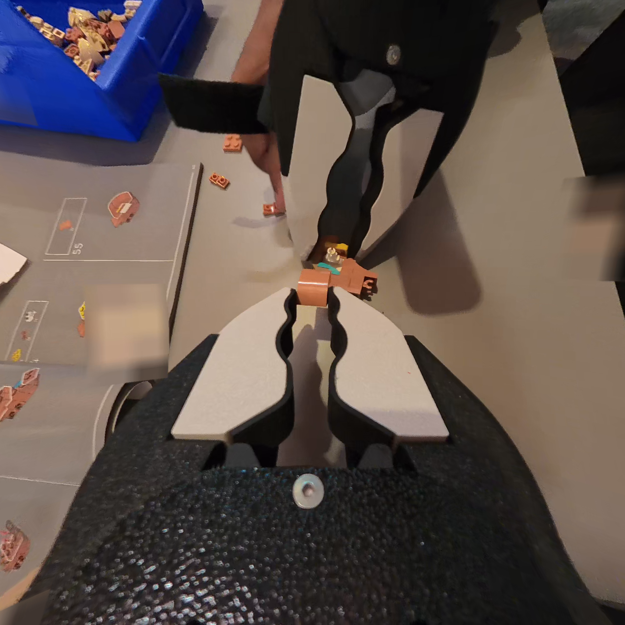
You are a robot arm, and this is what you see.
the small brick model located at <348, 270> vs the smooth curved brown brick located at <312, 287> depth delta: 3.7 cm
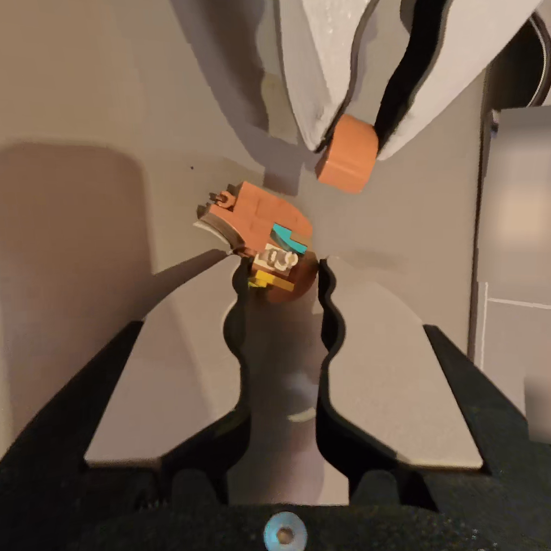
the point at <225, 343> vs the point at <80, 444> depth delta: 2.2 cm
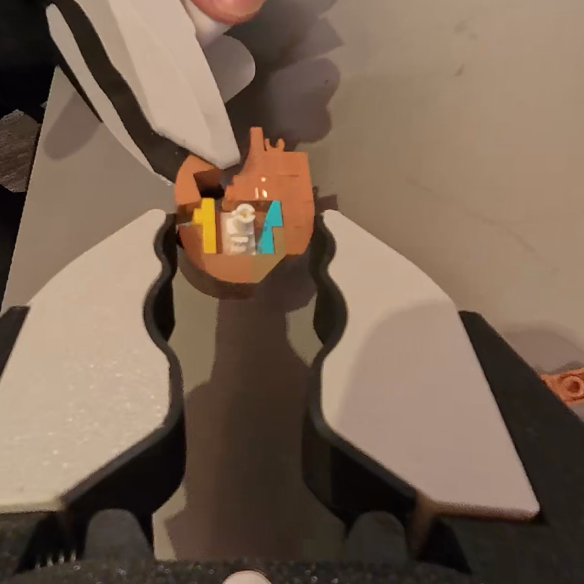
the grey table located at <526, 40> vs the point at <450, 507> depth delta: 10.8 cm
